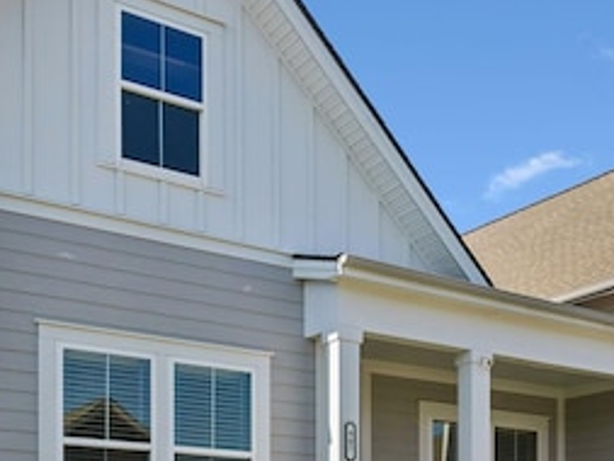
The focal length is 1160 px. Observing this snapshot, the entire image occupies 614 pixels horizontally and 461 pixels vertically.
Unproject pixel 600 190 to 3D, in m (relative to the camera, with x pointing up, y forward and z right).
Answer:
(0.68, 19.17, 4.91)

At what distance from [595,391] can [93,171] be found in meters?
7.85

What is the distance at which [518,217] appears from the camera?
69.6 feet

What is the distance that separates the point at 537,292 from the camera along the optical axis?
55.0 ft

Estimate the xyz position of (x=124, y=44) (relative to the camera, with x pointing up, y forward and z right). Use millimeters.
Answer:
(1714, 11245, -1672)

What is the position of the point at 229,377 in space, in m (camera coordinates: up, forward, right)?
(-1.39, 11.06, -0.73)

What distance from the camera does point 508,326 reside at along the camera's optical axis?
12.5 meters

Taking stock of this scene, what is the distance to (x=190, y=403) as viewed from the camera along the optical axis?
35.4ft

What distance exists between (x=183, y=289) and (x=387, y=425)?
159 inches

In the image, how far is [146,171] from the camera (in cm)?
1103

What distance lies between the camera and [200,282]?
436 inches

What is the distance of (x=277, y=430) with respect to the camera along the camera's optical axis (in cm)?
1117

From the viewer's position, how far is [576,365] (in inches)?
516

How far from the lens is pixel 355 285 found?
1149 cm

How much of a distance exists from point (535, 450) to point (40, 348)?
7.82 m
